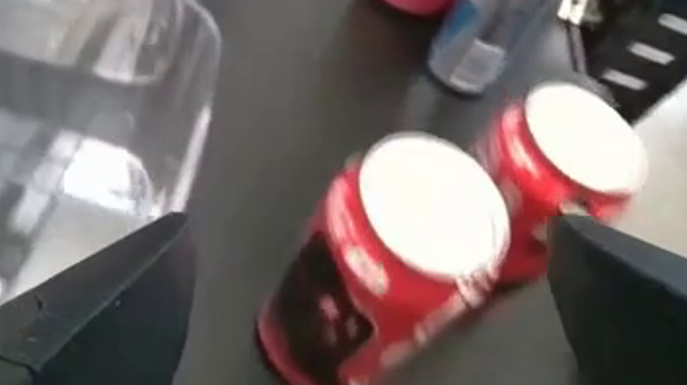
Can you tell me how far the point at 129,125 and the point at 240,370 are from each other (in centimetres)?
13.8

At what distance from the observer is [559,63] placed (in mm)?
483

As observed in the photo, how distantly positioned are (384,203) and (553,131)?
0.09 m

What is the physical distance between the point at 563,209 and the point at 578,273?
0.16 m

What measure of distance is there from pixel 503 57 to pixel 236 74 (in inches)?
6.63

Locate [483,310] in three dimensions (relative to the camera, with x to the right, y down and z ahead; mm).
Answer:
(74, 61, 342)

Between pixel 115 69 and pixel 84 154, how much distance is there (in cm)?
6.0

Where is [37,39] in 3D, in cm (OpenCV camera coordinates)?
(-16.8, -8.4, 33.3)

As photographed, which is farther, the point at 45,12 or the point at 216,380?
the point at 45,12

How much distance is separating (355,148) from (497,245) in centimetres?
17.5

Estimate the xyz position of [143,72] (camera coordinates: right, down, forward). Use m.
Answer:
(-0.113, -0.067, 0.346)

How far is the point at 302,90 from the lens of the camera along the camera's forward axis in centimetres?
38.0

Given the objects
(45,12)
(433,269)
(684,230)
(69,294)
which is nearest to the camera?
(69,294)

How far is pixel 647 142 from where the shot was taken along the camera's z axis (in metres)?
1.73

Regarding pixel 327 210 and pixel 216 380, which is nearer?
pixel 327 210

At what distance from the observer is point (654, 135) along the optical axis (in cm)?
176.2

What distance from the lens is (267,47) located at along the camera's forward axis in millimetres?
390

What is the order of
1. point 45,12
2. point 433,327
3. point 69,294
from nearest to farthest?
point 69,294 < point 433,327 < point 45,12

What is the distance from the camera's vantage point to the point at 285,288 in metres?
0.26

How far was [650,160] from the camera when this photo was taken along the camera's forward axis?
1.69 meters

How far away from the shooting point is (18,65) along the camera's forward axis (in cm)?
32.0

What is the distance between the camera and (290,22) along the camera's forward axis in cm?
40.9

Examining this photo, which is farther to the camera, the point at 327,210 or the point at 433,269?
the point at 327,210
